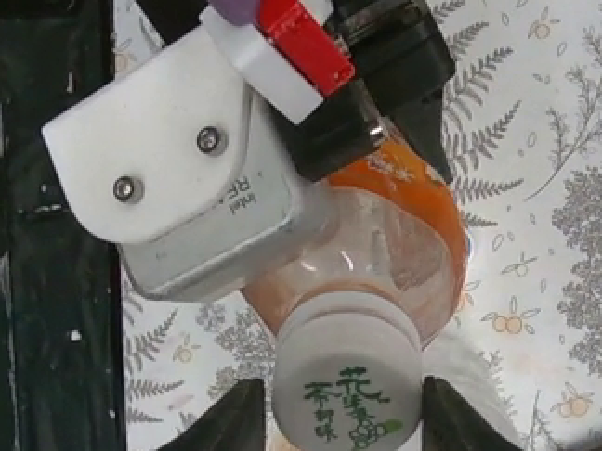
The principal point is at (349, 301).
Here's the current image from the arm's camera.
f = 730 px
1. Determine where the bottle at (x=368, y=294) lies with respect to the gripper's fingertips, reporting x, y, z in millimetres with camera axes x right, y down, z forward.
(5, -21, 2)
